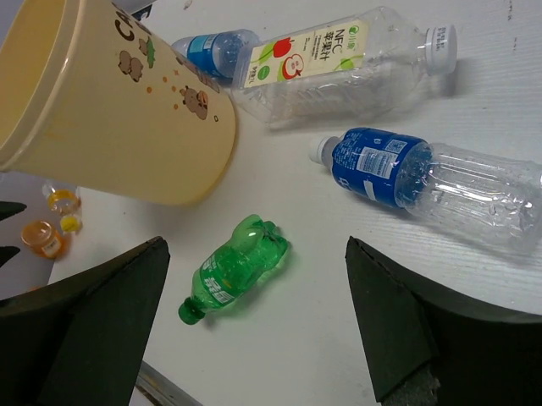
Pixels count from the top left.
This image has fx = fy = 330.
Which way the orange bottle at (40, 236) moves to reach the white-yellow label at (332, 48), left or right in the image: right.
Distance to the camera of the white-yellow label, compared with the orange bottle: closer.
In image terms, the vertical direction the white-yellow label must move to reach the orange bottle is down.
